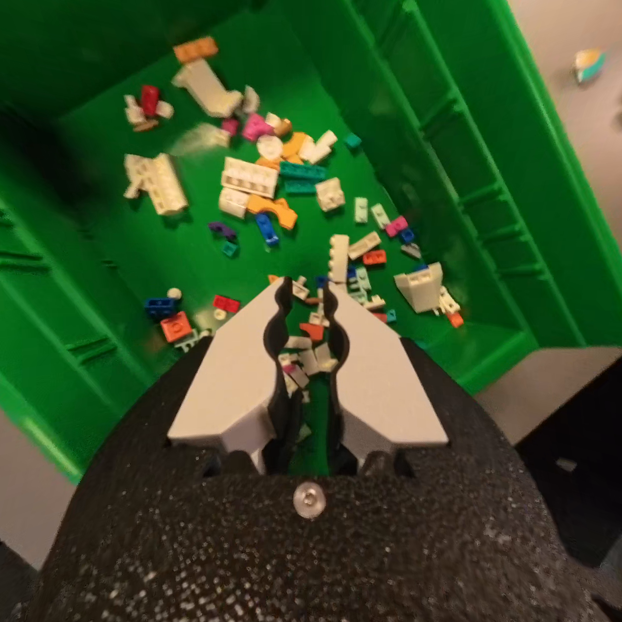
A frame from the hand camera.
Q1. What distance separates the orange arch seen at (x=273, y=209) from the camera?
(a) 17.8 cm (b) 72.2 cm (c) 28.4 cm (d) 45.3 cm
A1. (a) 17.8 cm

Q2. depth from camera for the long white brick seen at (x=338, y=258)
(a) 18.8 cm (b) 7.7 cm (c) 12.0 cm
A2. (a) 18.8 cm

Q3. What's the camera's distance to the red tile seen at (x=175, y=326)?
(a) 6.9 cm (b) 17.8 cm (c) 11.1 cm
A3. (b) 17.8 cm

